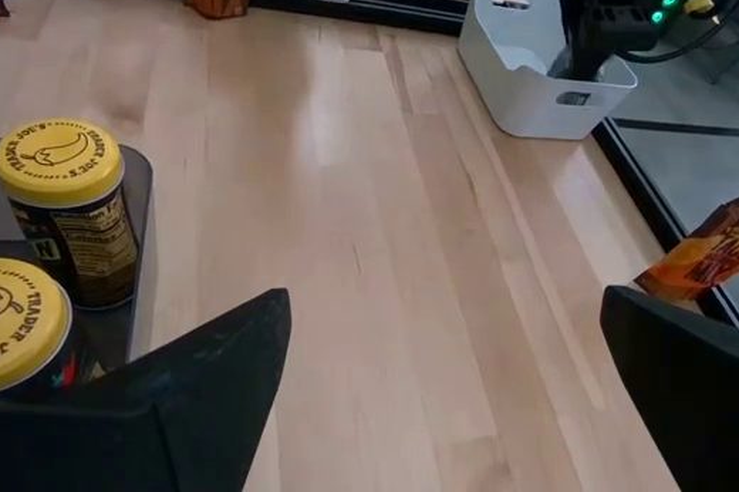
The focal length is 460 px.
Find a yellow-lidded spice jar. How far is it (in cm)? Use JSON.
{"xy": [58, 158], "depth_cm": 20.4}
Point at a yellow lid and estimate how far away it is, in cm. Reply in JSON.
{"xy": [7, 313], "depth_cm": 16.2}
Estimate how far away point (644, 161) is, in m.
2.196
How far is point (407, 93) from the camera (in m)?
0.503
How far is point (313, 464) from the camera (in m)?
0.264
